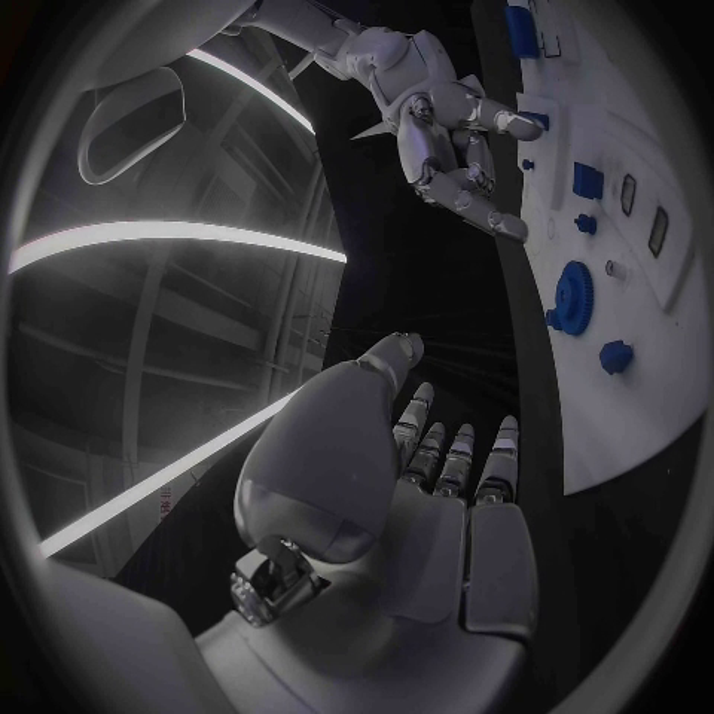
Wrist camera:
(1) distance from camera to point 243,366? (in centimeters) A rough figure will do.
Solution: 213 cm.
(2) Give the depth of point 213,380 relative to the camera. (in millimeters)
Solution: I'd say 1805 mm.
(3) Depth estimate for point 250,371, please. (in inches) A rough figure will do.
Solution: Depth: 87 in.
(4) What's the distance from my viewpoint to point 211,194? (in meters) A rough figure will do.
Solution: I'd estimate 1.55 m.
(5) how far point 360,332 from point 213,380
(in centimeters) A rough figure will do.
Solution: Around 166 cm.
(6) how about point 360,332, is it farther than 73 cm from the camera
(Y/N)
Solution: Y
